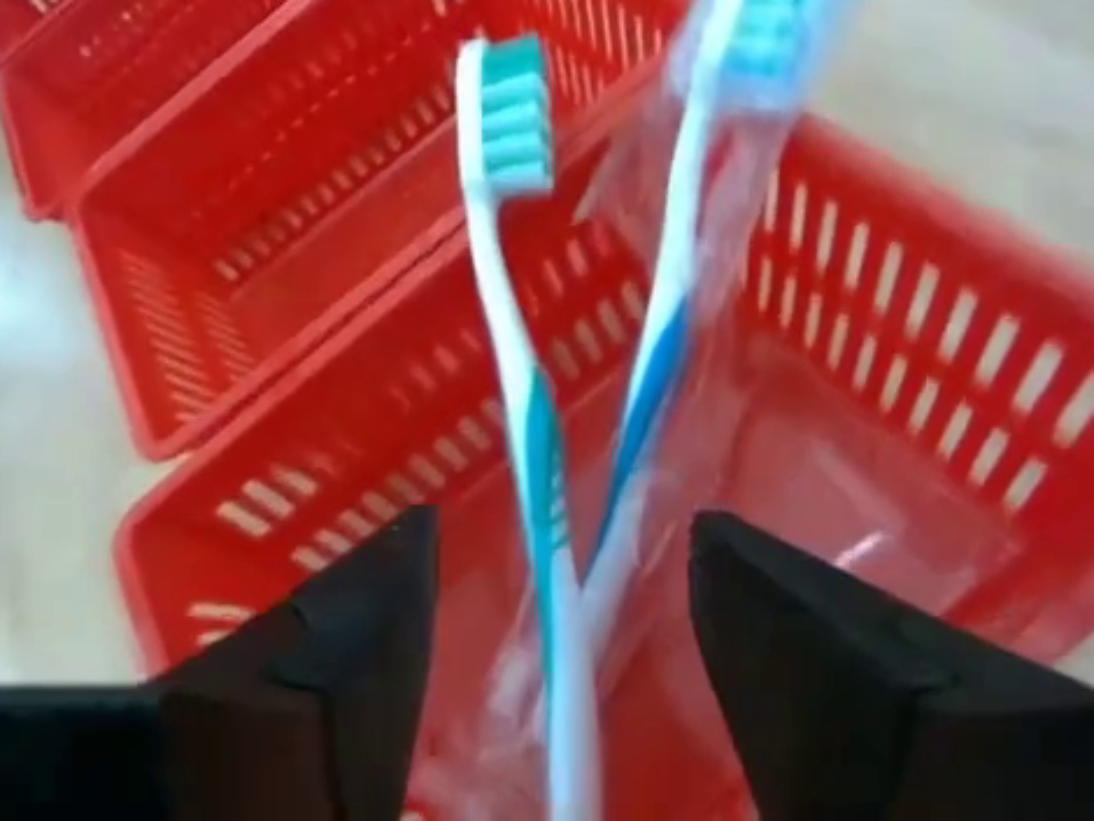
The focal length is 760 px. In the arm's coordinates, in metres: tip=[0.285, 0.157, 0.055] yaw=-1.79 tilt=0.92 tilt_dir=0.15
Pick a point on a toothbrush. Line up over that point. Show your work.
Toothbrush: at (506, 150)
Going straight down, the gripper lands at: (663, 617)
Offset right in the image: about -0.006 m
Offset up in the image: about 0.076 m
Image right, in the arm's axes = (cos(yaw), sin(yaw)) = (cos(-1.79), sin(-1.79)) = (-0.217, -0.976)
Image up, in the arm's axes = (-sin(yaw), cos(yaw)) = (0.976, -0.217)
Move = offset right * image right + offset up * image up = -0.006 * (-0.217, -0.976) + 0.076 * (0.976, -0.217) = (0.075, -0.011) m
New position = tip + move = (0.285, 0.157) + (0.075, -0.011) = (0.360, 0.146) m
Distance to move = sqrt(0.075^2 + (-0.011)^2) = 0.076 m
Lined up before moving (within 0.02 m)? 0.076 >= 0.02, so no
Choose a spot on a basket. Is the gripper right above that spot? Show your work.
Basket: at (240, 243)
Going straight down, the gripper lands at: (663, 617)
Offset right in the image: about -0.123 m
Offset up in the image: about 0.130 m
Image right, in the arm's axes = (cos(yaw), sin(yaw)) = (cos(-1.79), sin(-1.79)) = (-0.217, -0.976)
Image up, in the arm's axes = (-sin(yaw), cos(yaw)) = (0.976, -0.217)
Move = offset right * image right + offset up * image up = -0.123 * (-0.217, -0.976) + 0.130 * (0.976, -0.217) = (0.154, 0.092) m
New position = tip + move = (0.285, 0.157) + (0.154, 0.092) = (0.439, 0.249) m
Distance to move = sqrt(0.154^2 + 0.092^2) = 0.179 m
Lined up (within 0.02 m)? 0.179 >= 0.02, so no
